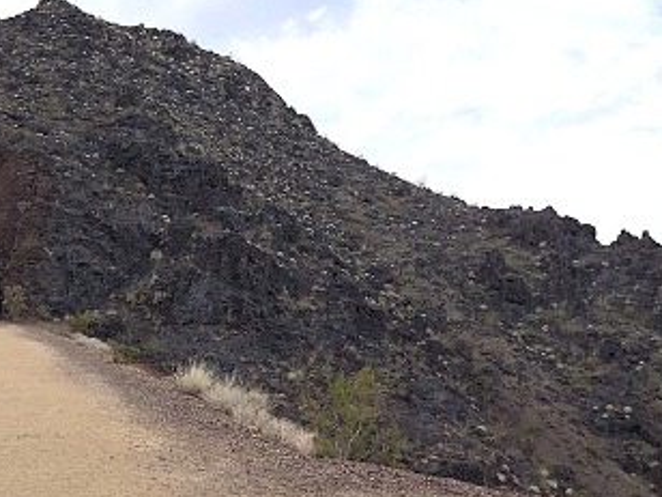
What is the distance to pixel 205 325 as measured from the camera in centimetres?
3256

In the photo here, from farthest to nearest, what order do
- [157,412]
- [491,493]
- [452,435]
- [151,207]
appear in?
[151,207] → [452,435] → [157,412] → [491,493]

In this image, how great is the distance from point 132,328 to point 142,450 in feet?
68.0

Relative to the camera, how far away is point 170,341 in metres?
31.3

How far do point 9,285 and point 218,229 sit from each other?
7.92m

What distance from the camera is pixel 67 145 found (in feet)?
128

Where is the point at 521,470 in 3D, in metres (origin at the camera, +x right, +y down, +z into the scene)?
(5.91, 6.90, 31.32)

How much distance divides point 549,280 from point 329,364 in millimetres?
15088

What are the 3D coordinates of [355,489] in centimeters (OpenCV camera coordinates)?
(25, 254, 1050)

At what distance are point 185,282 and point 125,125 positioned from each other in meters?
11.2

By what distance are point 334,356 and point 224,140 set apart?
15480 mm

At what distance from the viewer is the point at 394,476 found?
11.6 metres

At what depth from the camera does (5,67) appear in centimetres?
4611

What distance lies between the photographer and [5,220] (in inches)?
1385

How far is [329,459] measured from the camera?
1274 centimetres

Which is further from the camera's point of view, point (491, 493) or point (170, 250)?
point (170, 250)

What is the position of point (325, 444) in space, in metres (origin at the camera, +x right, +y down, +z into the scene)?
(-0.09, 2.80, 14.16)

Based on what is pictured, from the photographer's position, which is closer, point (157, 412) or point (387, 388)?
point (157, 412)

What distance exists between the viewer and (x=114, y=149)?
131 ft

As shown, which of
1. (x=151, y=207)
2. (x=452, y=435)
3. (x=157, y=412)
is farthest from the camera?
(x=151, y=207)

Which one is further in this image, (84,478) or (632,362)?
(632,362)

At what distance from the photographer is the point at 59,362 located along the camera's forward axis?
65.2 feet

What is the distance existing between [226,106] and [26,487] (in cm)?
4095
